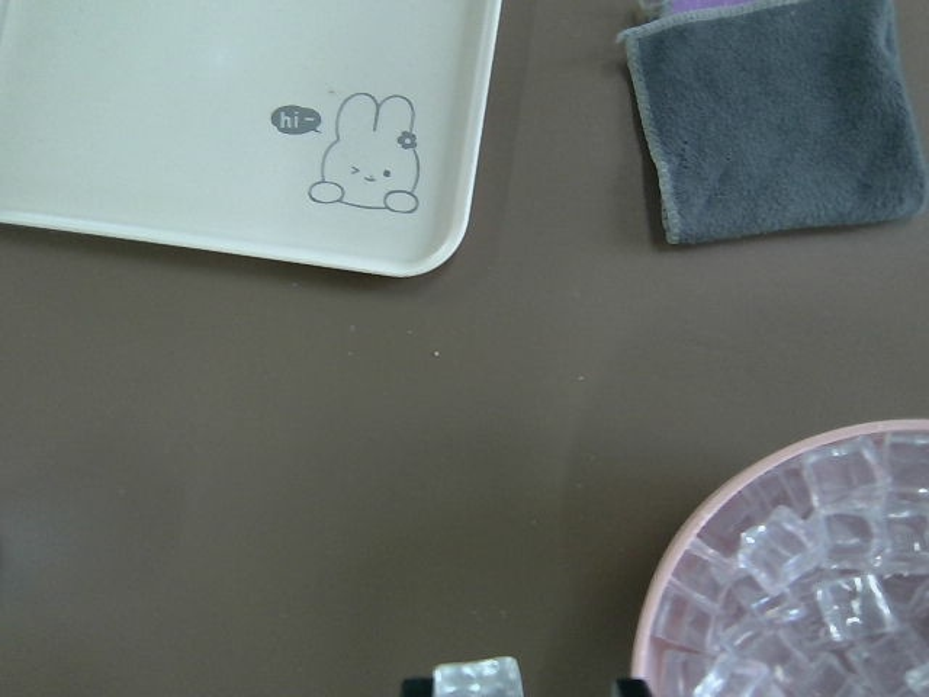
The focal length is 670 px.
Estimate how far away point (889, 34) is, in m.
0.327
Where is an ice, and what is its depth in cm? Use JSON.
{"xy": [778, 551], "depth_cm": 26.0}
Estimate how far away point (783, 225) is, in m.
0.325
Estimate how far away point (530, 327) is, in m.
0.345
